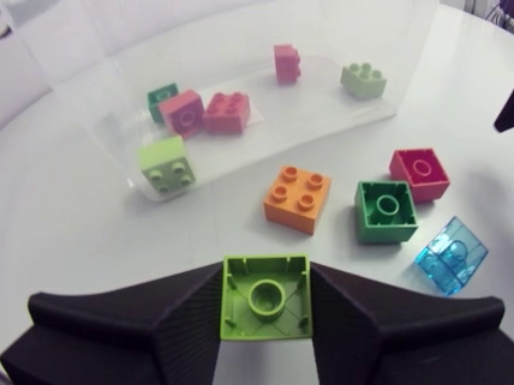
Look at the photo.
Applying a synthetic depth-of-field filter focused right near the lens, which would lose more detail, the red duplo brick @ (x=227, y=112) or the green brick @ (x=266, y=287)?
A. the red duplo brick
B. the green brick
A
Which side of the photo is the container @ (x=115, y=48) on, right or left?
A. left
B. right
A
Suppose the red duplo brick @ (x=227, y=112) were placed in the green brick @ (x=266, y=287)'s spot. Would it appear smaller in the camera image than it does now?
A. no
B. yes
A
